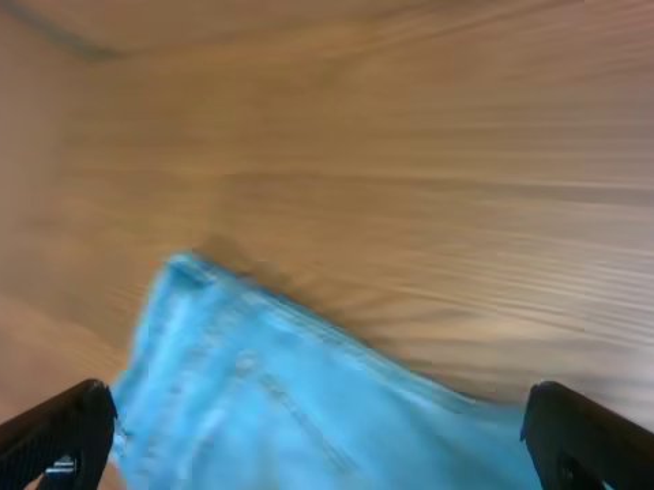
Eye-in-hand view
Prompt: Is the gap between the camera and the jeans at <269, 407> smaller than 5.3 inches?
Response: No

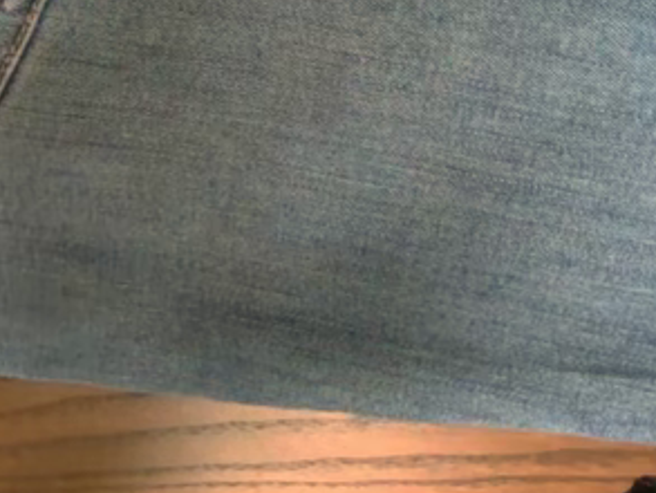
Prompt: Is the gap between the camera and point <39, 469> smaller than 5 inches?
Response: No

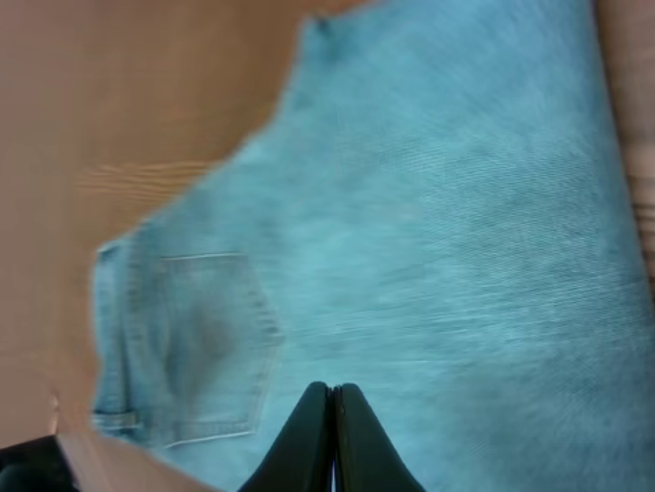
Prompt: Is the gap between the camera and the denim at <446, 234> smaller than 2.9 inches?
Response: No

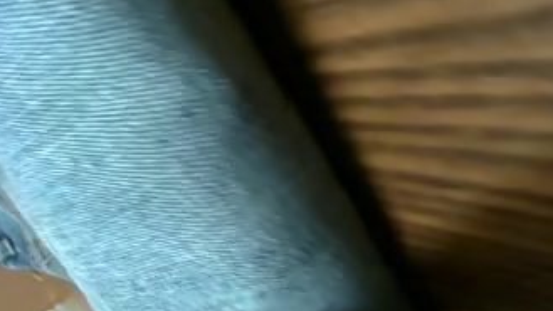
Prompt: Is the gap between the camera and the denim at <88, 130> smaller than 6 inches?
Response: Yes

